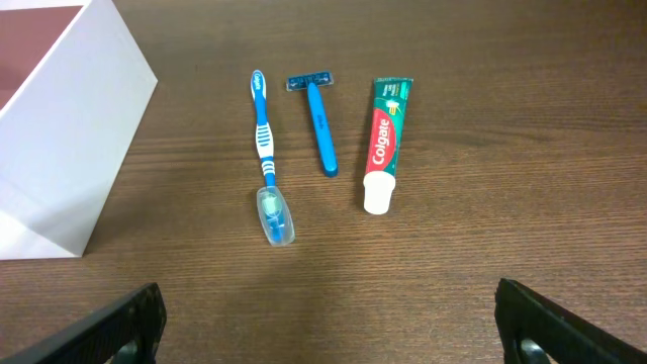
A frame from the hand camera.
Camera distance of pixel (587, 50)? Use inches. Answer in JSON. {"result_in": 12.4}
From the camera's point of view, is pixel (437, 255) more than 15 inches away? Answer in JSON. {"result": false}
Say how far pixel (587, 50) is from pixel (119, 285). Use inches. Answer in JSON. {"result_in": 17.6}
Find the distance between pixel (227, 162) and the camera. Use inches. Answer in JSON. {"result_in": 10.4}
Please compute the straight-line distance between pixel (315, 182) and pixel (227, 162). Use inches. Answer in JSON. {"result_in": 2.9}
Depth-wise, pixel (283, 124) or pixel (315, 182): which comes first? Answer in JSON. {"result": "pixel (315, 182)"}
what depth is pixel (119, 285) at
Use inches. Answer in JSON. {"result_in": 8.2}
